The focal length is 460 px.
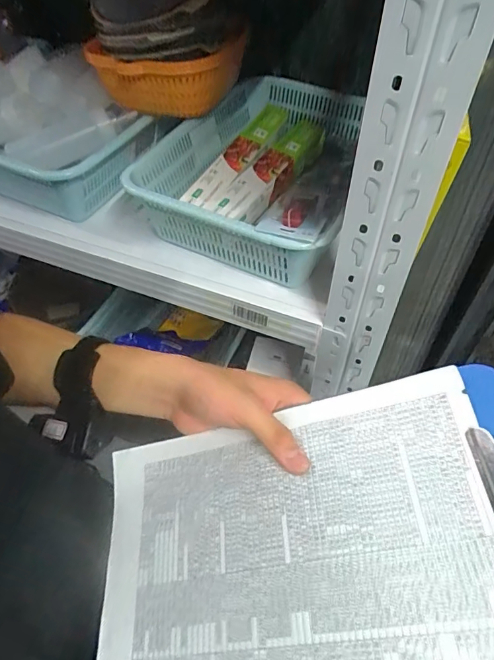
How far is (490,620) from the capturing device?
258mm

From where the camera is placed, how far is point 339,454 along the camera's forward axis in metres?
0.334

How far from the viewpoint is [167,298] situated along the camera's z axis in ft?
2.237

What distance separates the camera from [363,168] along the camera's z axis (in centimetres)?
40.9

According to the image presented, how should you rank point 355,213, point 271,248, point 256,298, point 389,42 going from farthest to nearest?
point 256,298 > point 271,248 > point 355,213 > point 389,42

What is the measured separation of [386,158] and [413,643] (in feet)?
1.142

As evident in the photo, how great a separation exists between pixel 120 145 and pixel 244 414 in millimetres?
507

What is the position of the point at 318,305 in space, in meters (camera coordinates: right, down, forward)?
(0.097, -0.034, 0.621)

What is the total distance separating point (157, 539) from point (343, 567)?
148mm

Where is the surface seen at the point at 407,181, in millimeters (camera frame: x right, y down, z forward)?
(143, -133, 398)

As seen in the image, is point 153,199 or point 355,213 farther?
point 153,199

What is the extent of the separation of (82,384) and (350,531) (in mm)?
246

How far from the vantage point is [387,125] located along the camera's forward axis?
0.370 meters

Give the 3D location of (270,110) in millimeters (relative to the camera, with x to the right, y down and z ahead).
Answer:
(39, -364, 733)

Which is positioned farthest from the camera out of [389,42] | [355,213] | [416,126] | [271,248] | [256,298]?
[256,298]

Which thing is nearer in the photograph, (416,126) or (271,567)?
(271,567)

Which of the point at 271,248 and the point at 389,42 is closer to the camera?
the point at 389,42

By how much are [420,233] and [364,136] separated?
114mm

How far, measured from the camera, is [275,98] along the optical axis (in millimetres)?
758

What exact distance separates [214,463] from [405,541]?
151 mm

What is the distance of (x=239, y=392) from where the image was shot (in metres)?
0.350

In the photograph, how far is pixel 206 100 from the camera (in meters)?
0.655

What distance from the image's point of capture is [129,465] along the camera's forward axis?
1.339 ft
